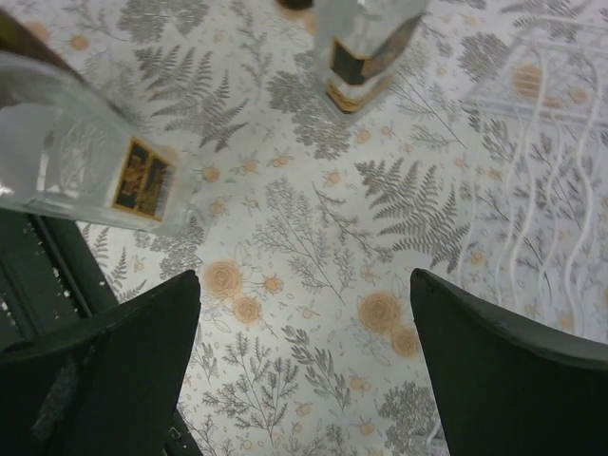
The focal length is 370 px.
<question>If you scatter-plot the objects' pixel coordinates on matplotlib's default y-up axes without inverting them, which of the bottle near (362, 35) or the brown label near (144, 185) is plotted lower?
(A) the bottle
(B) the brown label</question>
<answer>(A)</answer>
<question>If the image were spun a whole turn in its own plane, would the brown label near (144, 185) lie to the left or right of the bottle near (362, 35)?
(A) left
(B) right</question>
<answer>(A)</answer>
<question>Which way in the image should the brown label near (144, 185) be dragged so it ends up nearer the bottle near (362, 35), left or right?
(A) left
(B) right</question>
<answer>(B)</answer>
